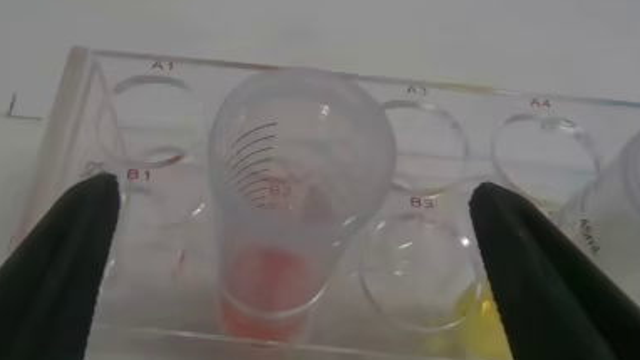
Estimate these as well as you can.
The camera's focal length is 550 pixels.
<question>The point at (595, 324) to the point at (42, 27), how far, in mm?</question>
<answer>255</answer>
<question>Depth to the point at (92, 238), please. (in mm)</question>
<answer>90</answer>
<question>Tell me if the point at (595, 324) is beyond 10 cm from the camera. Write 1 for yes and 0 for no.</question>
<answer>0</answer>
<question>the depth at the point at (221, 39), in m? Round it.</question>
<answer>0.26</answer>
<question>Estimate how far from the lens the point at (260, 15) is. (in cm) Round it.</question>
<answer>27</answer>
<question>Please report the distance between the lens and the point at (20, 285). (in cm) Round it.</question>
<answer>8</answer>
